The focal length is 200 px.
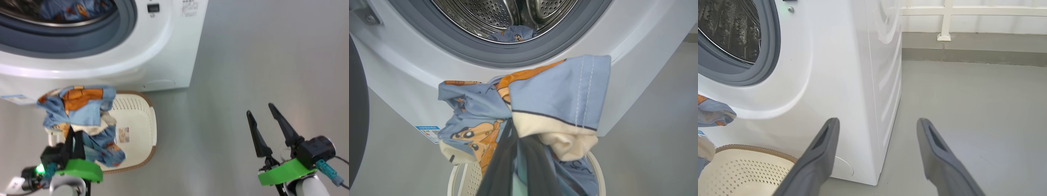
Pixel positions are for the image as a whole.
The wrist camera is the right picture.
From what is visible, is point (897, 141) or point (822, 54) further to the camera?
point (897, 141)

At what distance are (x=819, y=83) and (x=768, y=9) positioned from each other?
0.124m

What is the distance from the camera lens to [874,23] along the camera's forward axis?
1.004 ft

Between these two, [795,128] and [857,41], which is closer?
[857,41]

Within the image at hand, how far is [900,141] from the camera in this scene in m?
0.599

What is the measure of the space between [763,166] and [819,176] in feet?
1.629

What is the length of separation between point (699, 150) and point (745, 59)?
0.249 m

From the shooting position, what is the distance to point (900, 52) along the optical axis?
610mm

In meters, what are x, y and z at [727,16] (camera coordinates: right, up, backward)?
(-0.412, 0.232, -0.531)

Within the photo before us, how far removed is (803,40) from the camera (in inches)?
11.09

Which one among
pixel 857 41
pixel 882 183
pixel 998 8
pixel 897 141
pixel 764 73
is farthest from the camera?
pixel 998 8

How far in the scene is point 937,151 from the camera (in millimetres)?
77

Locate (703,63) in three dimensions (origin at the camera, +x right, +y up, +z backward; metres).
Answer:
(-0.350, 0.071, -0.391)

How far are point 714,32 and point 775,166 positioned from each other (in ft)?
1.171

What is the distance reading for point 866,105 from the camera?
314mm

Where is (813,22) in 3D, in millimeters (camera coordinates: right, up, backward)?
(-73, 95, -242)

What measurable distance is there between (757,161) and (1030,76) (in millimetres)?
1051

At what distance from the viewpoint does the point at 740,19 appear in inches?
22.48

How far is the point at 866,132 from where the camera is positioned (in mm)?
347

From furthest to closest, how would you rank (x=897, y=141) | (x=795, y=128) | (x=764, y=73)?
1. (x=897, y=141)
2. (x=795, y=128)
3. (x=764, y=73)

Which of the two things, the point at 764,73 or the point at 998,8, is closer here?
the point at 764,73

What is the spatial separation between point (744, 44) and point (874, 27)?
389 millimetres

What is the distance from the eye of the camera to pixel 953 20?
3.361 feet
